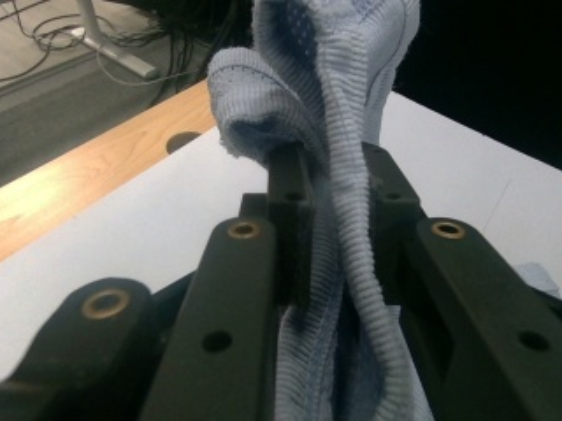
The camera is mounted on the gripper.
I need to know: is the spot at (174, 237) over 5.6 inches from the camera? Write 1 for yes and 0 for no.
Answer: 1
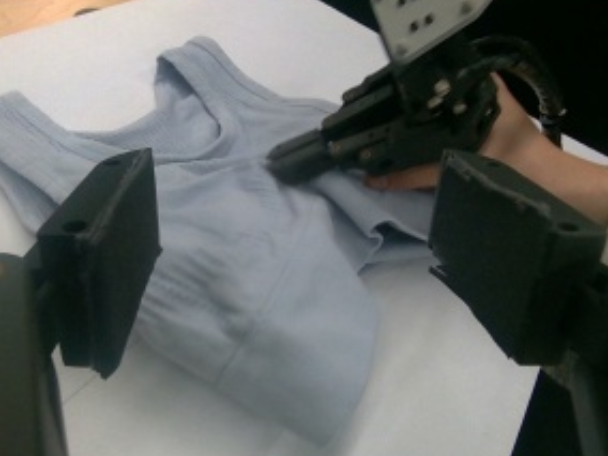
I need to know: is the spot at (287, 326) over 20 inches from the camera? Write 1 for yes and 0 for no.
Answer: 0
